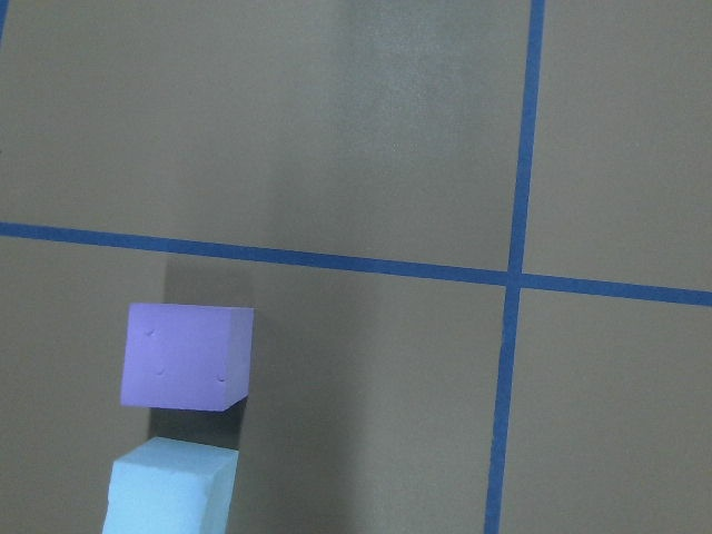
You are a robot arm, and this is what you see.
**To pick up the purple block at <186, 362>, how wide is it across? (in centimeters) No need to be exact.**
8 cm

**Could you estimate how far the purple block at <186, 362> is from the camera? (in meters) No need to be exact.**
0.30 m

